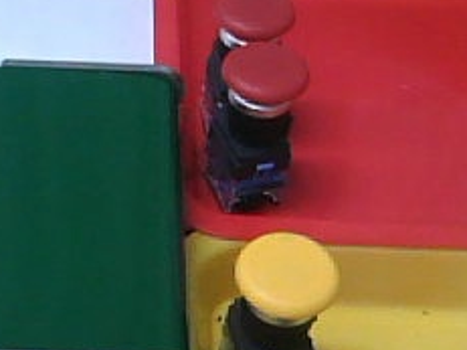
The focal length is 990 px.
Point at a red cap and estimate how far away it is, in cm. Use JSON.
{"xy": [251, 13], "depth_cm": 44.7}
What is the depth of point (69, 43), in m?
0.551
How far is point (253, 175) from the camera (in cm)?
45.1
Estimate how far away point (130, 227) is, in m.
0.378
